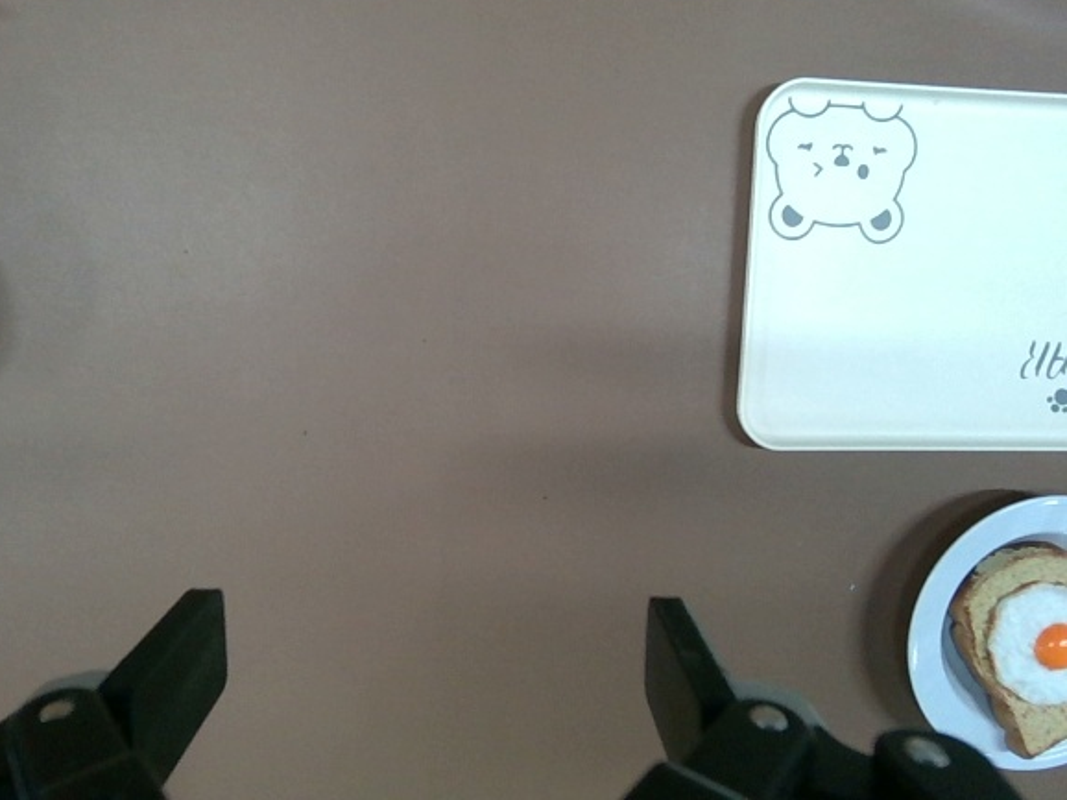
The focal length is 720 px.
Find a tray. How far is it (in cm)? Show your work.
Pixel: (905, 309)
Edges: (902, 447), (905, 85)
Span in pixels = √((905 - 902)² + (447 - 85)²) = 362 px
Physical span ≈ 26.8 cm
Distance = focal length · physical span / span in pixels = 720 · 26.8 / 362 = 53.3 cm
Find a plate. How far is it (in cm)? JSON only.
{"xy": [949, 697], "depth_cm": 54.2}
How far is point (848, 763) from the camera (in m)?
0.103
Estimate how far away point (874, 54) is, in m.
0.513
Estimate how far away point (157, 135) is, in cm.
47.4
